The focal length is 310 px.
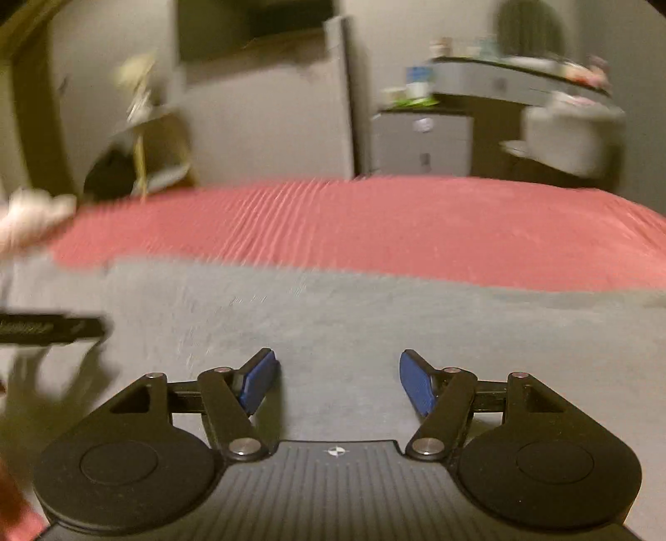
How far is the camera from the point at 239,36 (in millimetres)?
1247

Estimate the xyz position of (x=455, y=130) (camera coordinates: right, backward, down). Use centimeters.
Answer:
(48.7, -112.7, -64.4)

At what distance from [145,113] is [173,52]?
1.667 ft

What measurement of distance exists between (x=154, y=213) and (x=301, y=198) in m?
0.24

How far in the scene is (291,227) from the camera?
298mm

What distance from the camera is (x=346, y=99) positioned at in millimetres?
1256

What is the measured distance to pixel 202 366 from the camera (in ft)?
0.50

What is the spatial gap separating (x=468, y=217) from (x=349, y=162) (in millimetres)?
1283

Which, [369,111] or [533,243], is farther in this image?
[369,111]

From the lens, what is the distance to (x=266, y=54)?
1.38 meters

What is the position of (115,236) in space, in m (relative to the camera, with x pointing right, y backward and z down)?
(-0.328, -0.366, -0.069)

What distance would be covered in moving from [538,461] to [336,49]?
153.7 centimetres

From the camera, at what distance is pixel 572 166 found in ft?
3.02

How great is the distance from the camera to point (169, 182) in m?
1.58

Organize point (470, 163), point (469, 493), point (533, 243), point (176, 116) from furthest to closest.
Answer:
1. point (176, 116)
2. point (470, 163)
3. point (533, 243)
4. point (469, 493)

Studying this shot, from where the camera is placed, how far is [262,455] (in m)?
0.06
